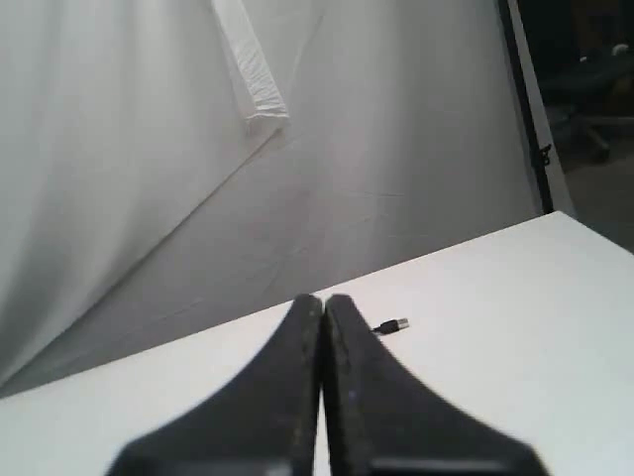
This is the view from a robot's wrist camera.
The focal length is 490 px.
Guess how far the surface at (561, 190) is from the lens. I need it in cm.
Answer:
107.4 centimetres
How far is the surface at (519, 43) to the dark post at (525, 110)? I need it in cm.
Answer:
13.5 centimetres
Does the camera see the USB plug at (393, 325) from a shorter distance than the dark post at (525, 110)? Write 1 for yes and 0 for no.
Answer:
1
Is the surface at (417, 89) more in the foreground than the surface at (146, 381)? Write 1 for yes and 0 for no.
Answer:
0
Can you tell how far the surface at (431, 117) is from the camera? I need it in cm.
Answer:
106.6 centimetres
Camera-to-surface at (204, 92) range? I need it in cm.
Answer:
101.1 centimetres
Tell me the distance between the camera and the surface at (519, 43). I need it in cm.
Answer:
95.7 centimetres
